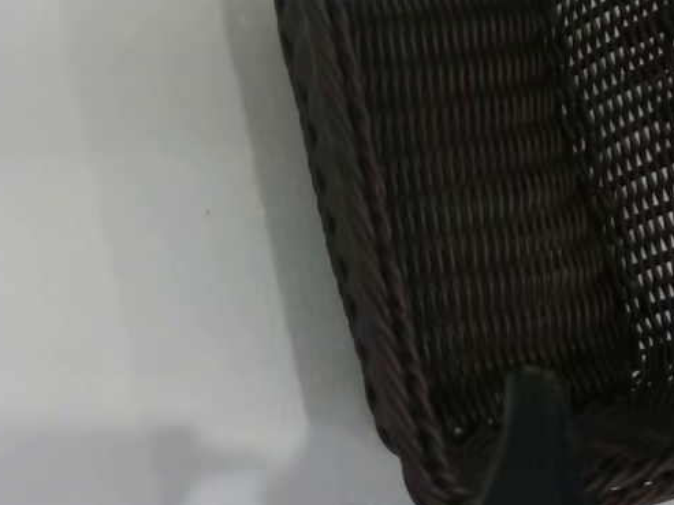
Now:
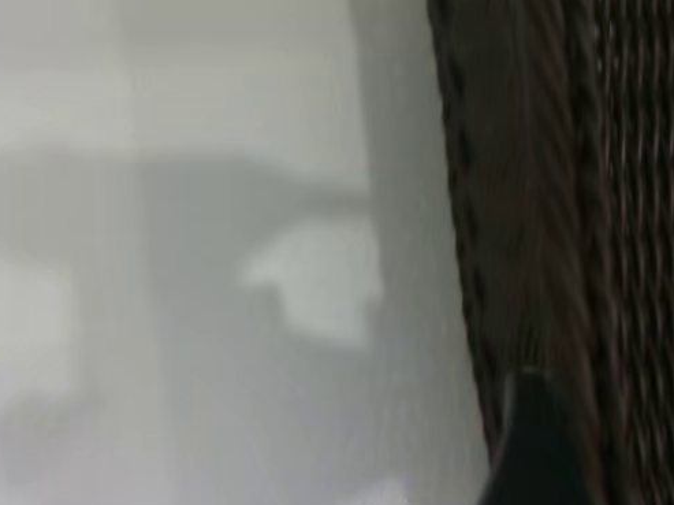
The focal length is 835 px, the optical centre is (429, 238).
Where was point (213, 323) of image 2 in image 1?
[161, 259]
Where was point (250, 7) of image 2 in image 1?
[179, 53]
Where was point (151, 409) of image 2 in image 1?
[119, 318]
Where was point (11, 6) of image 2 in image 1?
[19, 57]
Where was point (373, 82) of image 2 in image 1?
[266, 99]
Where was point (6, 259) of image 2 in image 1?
[16, 217]
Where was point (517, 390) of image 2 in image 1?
on the gripper
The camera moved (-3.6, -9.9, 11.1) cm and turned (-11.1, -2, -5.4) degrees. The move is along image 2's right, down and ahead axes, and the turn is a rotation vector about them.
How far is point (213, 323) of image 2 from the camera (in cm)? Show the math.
Same point in image 1: (161, 259)
Lens distortion: small
Corrected for the turn = (161, 259) rotated by (11.1, 2, 5.4) degrees = (196, 72)
Shift in y = 72 − 323 = -251 px
Pixels from centre = 72 − 238 = -166 px
Depth = (focal length × move down − pixels from centre × move ahead) ÷ shift = (835 × (-9.9) − (-166) × 11.1) ÷ (-251) = (-8266.5 − (-1842.6)) ÷ (-251) = -6423.9 ÷ (-251) = 25.6 cm
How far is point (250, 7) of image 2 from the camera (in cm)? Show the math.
Same point in image 1: (179, 53)
Lens distortion: small
Corrected for the turn = (179, 53) rotated by (11.1, 2, 5.4) degrees = (222, -147)
Shift in y = -147 − 7 = -154 px
Pixels from centre = -147 − 238 = -385 px
Depth = (focal length × move down − pixels from centre × move ahead) ÷ shift = (835 × (-9.9) − (-385) × 11.1) ÷ (-154) = (-8266.5 − (-4273.5)) ÷ (-154) = -3993 ÷ (-154) = 25.9 cm
